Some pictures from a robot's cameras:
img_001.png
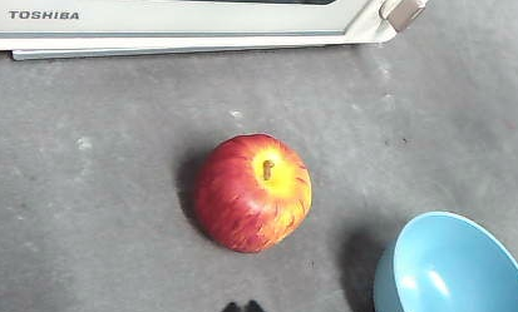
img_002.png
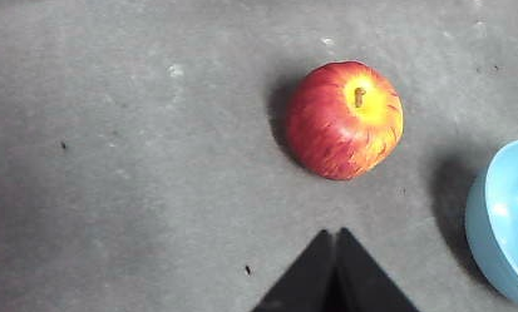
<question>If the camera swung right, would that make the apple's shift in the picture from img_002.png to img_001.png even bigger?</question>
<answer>yes</answer>
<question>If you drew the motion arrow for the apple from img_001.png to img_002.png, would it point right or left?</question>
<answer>right</answer>
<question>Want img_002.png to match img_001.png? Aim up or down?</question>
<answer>up</answer>
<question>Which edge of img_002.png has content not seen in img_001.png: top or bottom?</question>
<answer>bottom</answer>
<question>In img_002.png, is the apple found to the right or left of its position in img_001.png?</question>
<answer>right</answer>
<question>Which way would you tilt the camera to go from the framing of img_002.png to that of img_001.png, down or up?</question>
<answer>up</answer>
